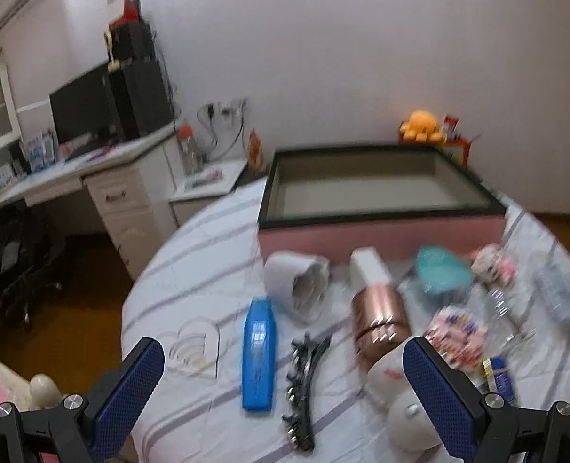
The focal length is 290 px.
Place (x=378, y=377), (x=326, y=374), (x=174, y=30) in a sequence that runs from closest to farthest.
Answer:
(x=378, y=377), (x=326, y=374), (x=174, y=30)

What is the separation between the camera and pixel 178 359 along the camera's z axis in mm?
216

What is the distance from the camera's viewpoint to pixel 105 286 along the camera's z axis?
1.484m

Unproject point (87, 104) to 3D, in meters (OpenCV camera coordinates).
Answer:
(-1.072, -0.727, 1.208)

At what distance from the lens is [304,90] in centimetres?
131.0

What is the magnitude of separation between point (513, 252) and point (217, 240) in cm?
37.6

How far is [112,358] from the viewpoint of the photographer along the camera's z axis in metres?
1.040

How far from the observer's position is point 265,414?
0.171 meters

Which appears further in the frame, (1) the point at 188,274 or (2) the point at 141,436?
(1) the point at 188,274

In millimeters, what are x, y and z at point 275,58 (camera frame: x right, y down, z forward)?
(-43, -846, 1227)

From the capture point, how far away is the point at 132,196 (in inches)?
42.43

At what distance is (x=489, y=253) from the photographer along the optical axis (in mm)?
246

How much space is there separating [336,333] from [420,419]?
4.41 inches

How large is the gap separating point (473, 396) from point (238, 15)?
1550 millimetres

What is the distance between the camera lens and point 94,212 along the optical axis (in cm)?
185.2

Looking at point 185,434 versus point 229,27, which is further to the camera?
point 229,27

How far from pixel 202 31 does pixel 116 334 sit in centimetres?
155.0
